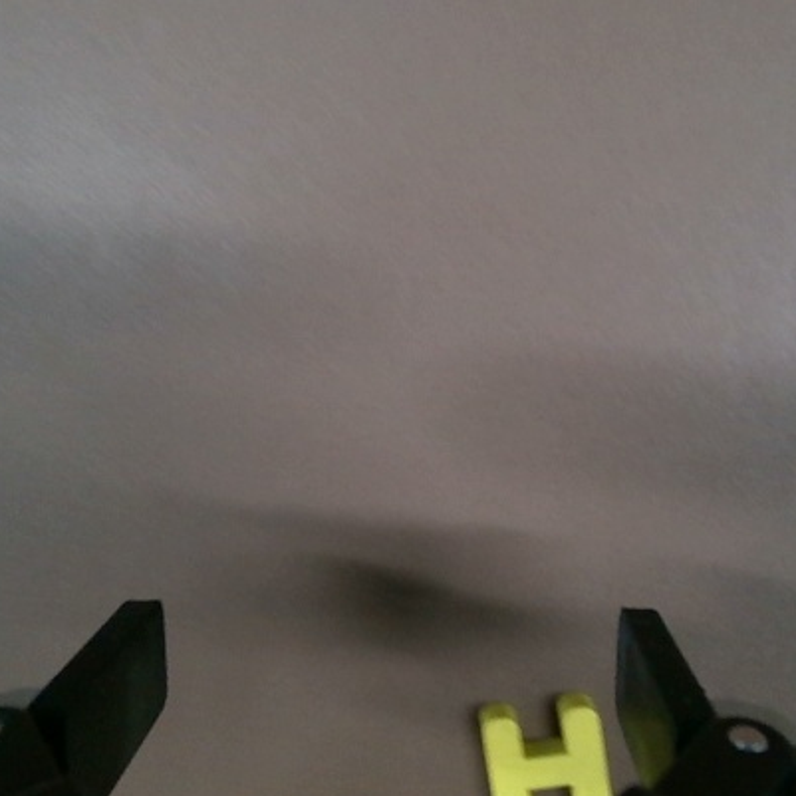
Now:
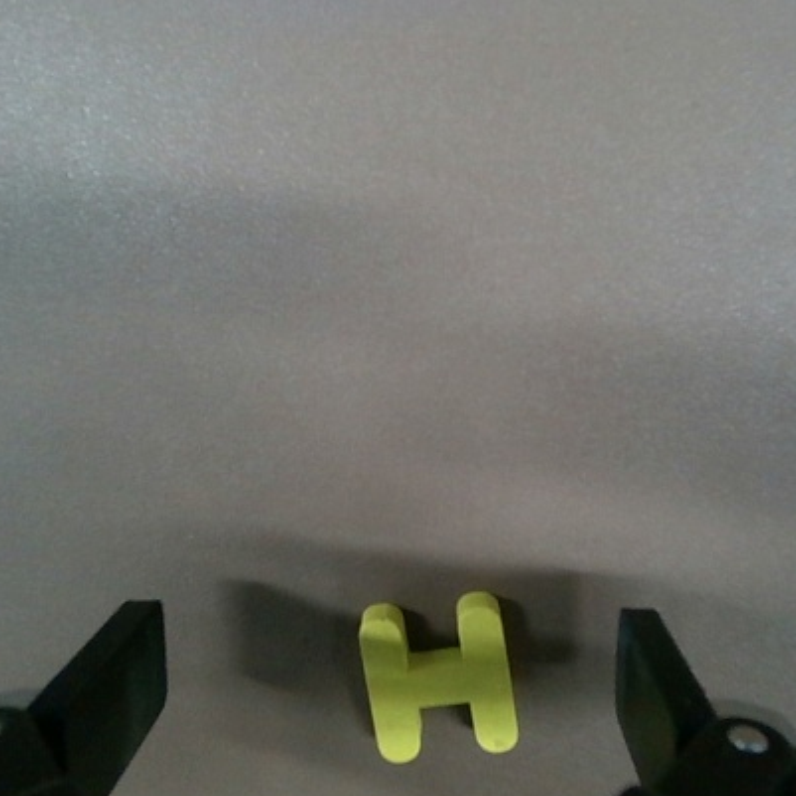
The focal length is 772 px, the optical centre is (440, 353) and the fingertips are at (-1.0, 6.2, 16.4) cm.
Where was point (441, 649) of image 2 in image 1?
[547, 739]
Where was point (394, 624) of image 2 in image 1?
[510, 721]
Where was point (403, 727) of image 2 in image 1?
out of view
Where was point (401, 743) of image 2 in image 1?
out of view
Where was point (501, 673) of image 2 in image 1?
[597, 759]
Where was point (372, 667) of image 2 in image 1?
[493, 759]
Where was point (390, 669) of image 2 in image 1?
[507, 757]
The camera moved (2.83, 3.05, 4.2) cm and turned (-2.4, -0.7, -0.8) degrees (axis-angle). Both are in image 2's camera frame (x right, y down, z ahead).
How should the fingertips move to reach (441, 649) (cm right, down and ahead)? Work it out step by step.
In image 1: (547, 739)
Lens distortion: small
Corrected for the turn = (547, 739) rotated by (2.4, 0.7, 0.8) degrees = (549, 701)
Disparity in x = 549 - 441 = 108 px
Pixels from centre = 549 - 440 = 109 px
Depth = (focal length * move right - pixels from centre * move ahead) / disparity = (772 * 2.83 - 109 * 4.2) / 108 = (2184.76 - 457.8) / 108 = 1726.96 / 108 = 16.0 cm
Right of the camera = (x - centre x) * depth / focal length = (441 - 440) * 16.0 / 772 = 0.0 cm
Down from the camera = (y - centre y) * depth / focal length = (649 - 353) * 16.0 / 772 = 6.1 cm
Offset = (right, down, depth) - fingertips = (0.0, 6.1, 16.0) - (-1.0, 6.2, 16.4) = (1.0, -0.1, -0.4) cm
Between the fingers? yes
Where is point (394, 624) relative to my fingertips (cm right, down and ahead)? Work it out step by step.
In image 1: (510, 721)
Lens distortion: small
Corrected for the turn = (510, 721) rotated by (2.4, 0.7, 0.8) degrees = (513, 683)
Disparity in x = 513 - 394 = 119 px
Pixels from centre = 513 - 440 = 73 px
Depth = (focal length * move right - pixels from centre * move ahead) / disparity = (772 * 2.83 - 73 * 4.2) / 119 = (2184.76 - 306.6) / 119 = 1878.16 / 119 = 15.8 cm
Right of the camera = (x - centre x) * depth / focal length = (394 - 440) * 15.8 / 772 = -0.9 cm
Down from the camera = (y - centre y) * depth / focal length = (624 - 353) * 15.8 / 772 = 5.5 cm
Offset = (right, down, depth) - fingertips = (-0.9, 5.5, 15.8) - (-1.0, 6.2, 16.4) = (0.1, -0.7, -0.6) cm
Between the fingers? yes
